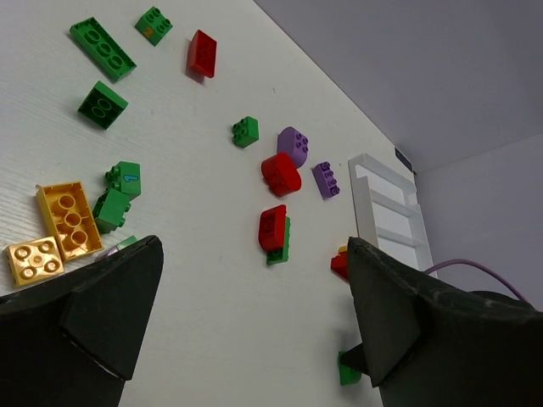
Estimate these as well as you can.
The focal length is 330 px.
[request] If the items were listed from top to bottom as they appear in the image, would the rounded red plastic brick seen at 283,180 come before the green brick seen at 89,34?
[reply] no
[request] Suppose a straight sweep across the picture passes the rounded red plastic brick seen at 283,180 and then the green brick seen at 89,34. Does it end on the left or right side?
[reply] left
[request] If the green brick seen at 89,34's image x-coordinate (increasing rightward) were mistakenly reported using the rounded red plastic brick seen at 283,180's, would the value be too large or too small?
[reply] too large
